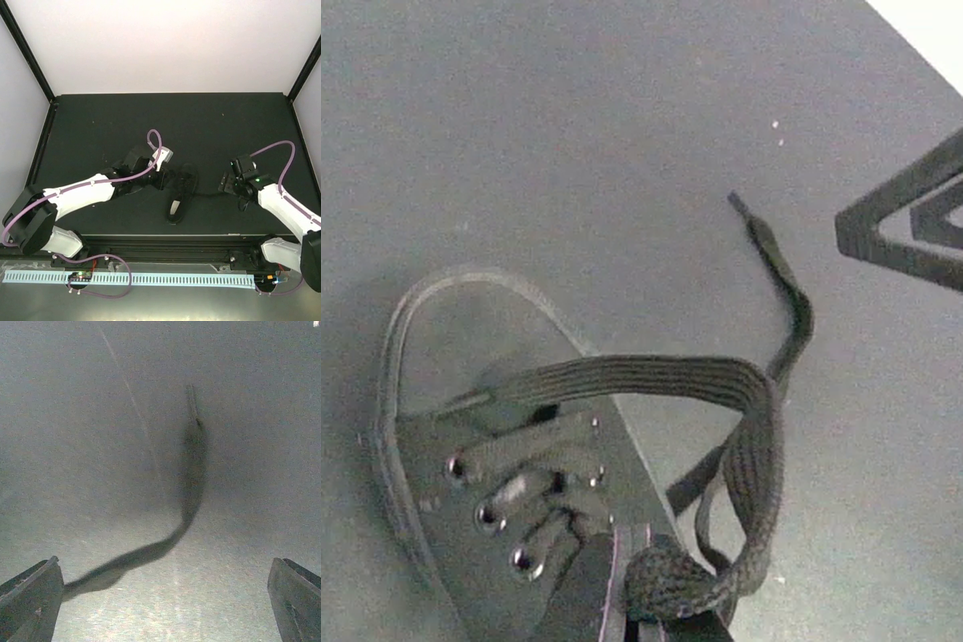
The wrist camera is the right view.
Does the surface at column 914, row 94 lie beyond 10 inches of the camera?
yes
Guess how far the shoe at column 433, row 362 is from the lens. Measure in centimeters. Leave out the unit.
19.2
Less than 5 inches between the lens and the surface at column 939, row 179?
no
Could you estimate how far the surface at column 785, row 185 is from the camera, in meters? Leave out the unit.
0.375
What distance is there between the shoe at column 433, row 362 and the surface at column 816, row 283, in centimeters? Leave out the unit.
22.5
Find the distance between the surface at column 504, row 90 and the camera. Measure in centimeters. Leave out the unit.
31.7
